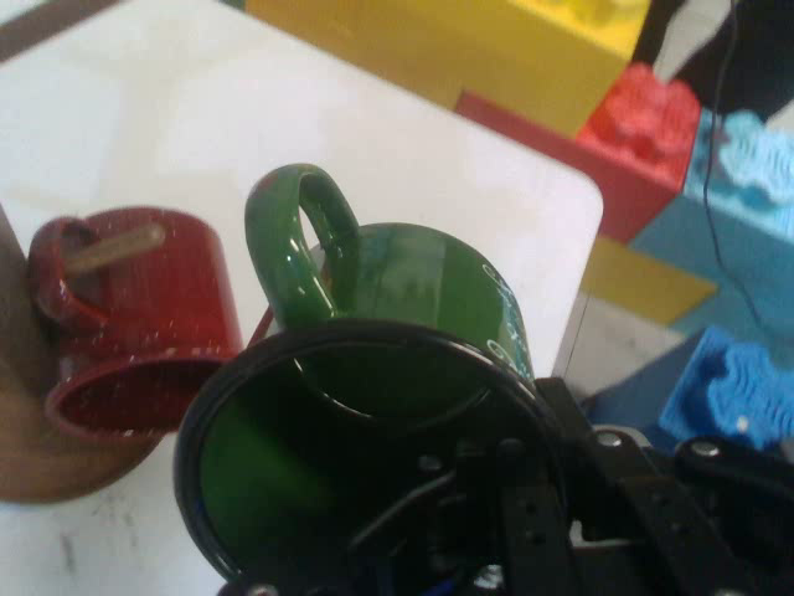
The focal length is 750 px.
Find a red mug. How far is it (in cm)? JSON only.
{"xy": [150, 325], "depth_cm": 33.1}
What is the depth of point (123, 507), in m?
0.41
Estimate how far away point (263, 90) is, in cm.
56.1
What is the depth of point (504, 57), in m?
0.92
